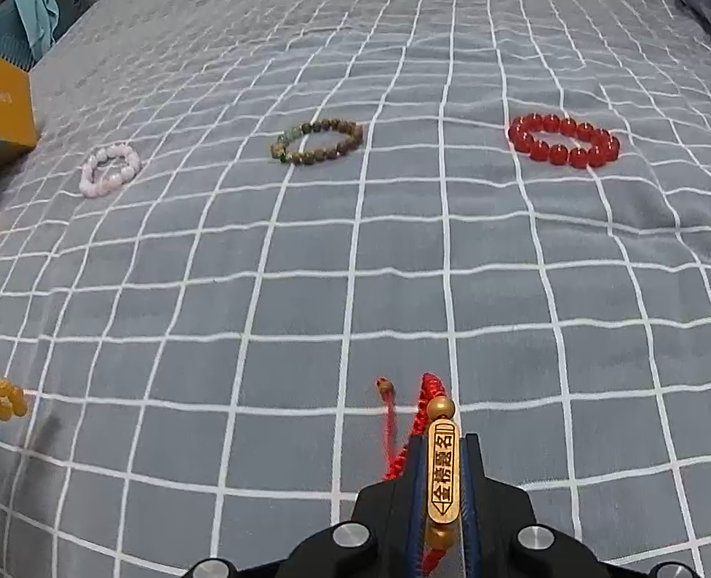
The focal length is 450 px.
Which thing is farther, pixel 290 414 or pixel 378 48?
pixel 378 48

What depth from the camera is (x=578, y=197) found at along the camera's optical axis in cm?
24.1

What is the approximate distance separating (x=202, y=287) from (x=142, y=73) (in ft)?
1.641

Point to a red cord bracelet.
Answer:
[443,472]

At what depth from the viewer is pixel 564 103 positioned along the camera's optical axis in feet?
1.061

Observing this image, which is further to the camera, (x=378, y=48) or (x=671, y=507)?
(x=378, y=48)

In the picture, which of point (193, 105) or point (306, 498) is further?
point (193, 105)

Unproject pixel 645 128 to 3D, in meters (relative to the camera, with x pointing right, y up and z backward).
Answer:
(0.225, 0.139, -0.291)

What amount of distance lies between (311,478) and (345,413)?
0.102ft

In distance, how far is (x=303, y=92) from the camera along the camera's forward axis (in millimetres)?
383

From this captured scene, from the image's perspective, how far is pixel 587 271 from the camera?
207 millimetres

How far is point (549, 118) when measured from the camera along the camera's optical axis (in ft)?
0.978

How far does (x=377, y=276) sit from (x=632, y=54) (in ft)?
1.521

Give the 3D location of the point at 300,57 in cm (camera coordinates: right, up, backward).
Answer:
(-7.2, 25.8, -45.5)

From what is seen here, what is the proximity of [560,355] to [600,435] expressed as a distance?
41mm

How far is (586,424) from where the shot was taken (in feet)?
0.529

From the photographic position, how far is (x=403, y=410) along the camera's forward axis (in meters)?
0.179

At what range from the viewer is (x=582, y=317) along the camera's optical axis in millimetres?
192
